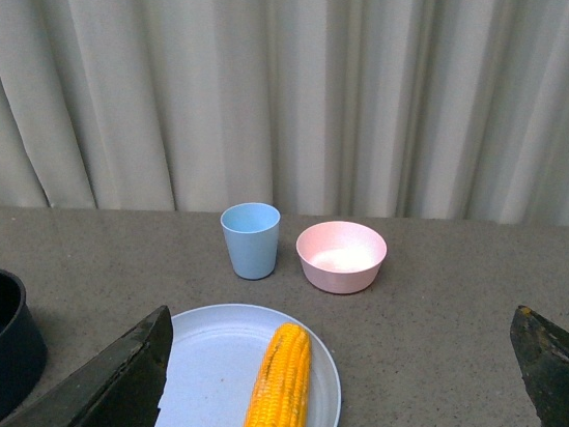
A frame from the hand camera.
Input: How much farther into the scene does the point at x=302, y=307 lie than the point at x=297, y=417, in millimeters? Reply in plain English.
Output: 176 millimetres, approximately.
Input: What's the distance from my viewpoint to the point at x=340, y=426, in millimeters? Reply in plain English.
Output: Maybe 367 millimetres.
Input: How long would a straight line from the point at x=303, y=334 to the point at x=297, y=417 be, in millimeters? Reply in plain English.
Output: 90 millimetres
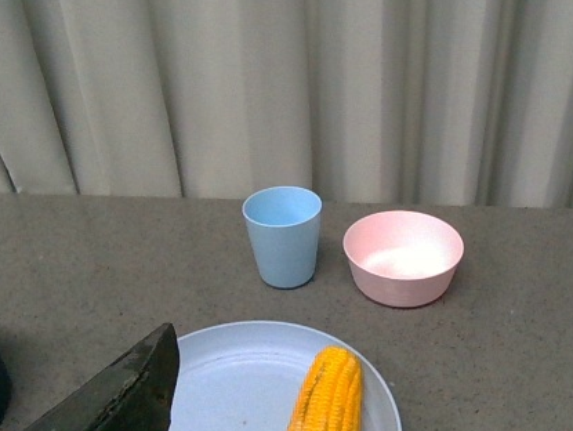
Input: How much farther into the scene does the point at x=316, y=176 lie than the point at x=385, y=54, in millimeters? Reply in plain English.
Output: 123 millimetres, approximately.
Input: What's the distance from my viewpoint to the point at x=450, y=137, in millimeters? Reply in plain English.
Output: Maybe 667 millimetres.
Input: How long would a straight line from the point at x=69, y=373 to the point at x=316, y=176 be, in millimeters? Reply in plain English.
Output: 383 millimetres
